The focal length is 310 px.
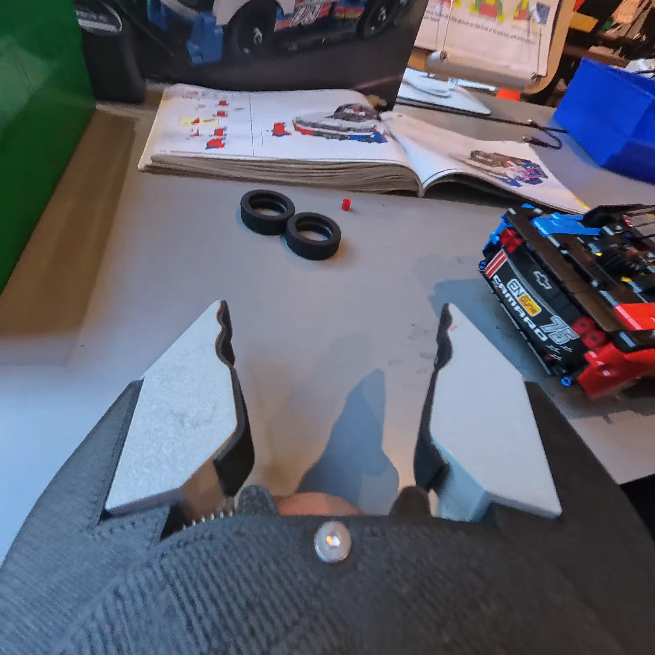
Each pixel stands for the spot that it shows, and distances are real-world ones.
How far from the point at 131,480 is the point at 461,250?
0.955ft

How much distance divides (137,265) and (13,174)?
0.08m

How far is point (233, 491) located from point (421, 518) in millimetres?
46

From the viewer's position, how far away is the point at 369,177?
30.0cm

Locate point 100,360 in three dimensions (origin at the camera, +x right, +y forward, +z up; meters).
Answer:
(-0.114, 0.158, -0.017)

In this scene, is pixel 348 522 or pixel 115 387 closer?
pixel 348 522

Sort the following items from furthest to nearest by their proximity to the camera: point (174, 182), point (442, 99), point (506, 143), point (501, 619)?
point (442, 99)
point (506, 143)
point (174, 182)
point (501, 619)

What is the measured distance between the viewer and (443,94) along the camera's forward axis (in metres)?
0.59

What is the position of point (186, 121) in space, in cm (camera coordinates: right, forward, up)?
(-13.9, 30.8, 20.4)

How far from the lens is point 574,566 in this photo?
0.05 m

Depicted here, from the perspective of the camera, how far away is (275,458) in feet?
0.47

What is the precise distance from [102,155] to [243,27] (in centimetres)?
23.4

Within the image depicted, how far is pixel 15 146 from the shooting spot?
7.09 inches

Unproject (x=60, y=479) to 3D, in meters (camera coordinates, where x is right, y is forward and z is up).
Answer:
(-0.054, 0.064, -0.031)

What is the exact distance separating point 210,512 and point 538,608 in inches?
2.42

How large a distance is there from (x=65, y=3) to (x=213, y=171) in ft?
0.49

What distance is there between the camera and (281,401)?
161 mm

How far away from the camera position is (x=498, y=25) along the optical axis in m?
0.47

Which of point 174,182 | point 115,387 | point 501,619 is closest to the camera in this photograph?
point 501,619

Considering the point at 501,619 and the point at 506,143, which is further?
the point at 506,143

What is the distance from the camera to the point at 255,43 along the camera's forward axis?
0.36 m

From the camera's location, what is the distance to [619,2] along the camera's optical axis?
2.82 metres

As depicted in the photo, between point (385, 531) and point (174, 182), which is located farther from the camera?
point (174, 182)
